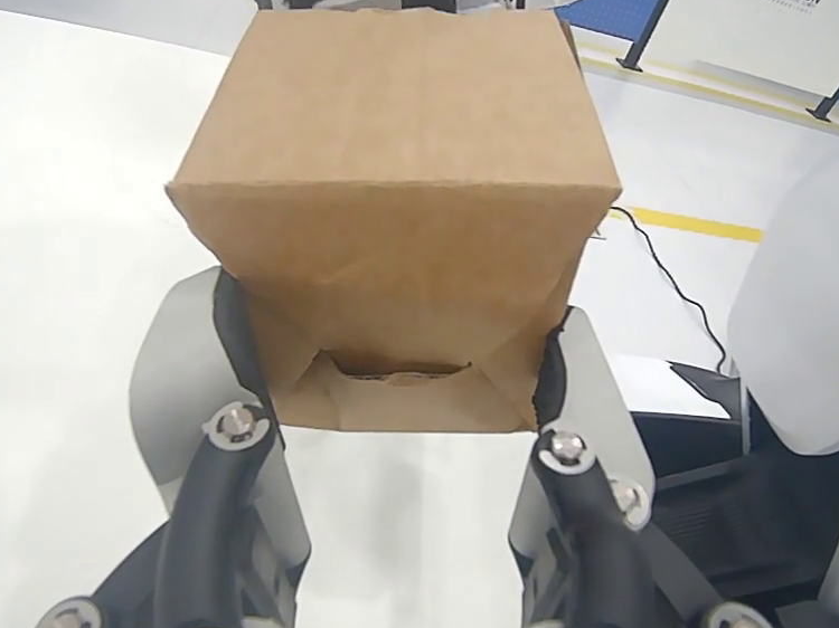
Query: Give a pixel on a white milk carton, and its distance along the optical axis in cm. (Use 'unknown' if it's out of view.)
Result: unknown
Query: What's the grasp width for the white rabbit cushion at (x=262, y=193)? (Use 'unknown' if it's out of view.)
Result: unknown
